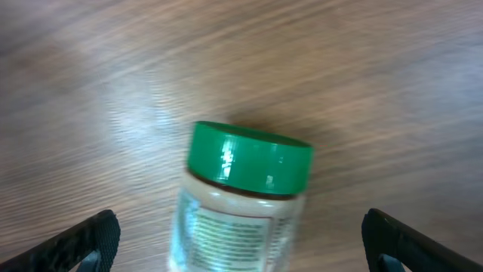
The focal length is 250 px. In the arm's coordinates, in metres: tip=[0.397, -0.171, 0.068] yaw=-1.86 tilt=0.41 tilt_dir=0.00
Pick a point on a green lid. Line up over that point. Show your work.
Green lid: at (255, 161)
Spot straight below the gripper: (245, 206)
Offset right in the picture: about 0.004 m
Offset up in the picture: about 0.021 m
Picture right, in the arm's axes = (cos(yaw), sin(yaw)) = (cos(-1.86), sin(-1.86)) = (-0.285, -0.958)
Picture up, in the arm's axes = (-sin(yaw), cos(yaw)) = (0.958, -0.285)
Move = offset right * picture right + offset up * picture up = 0.004 * (-0.285, -0.958) + 0.021 * (0.958, -0.285) = (0.019, -0.010) m
Target = tip + move = (0.397, -0.171) + (0.019, -0.010) = (0.416, -0.181) m
Length of the move = sqrt(0.019^2 + (-0.010)^2) = 0.021 m
Lined up before the move (within 0.02 m)? 0.021 >= 0.02, so no
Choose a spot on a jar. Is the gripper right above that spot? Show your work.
Jar: at (244, 182)
Spot straight below the gripper: (245, 206)
Offset right in the picture: about -0.001 m
Offset up in the picture: about 0.011 m
Picture right, in the arm's axes = (cos(yaw), sin(yaw)) = (cos(-1.86), sin(-1.86)) = (-0.285, -0.958)
Picture up, in the arm's axes = (-sin(yaw), cos(yaw)) = (0.958, -0.285)
Move = offset right * picture right + offset up * picture up = -0.001 * (-0.285, -0.958) + 0.011 * (0.958, -0.285) = (0.011, -0.002) m
Target = tip + move = (0.397, -0.171) + (0.011, -0.002) = (0.408, -0.173) m
Length of the move = sqrt(0.011^2 + (-0.002)^2) = 0.011 m
Lined up (within 0.02 m)? 0.011 < 0.02, so yes
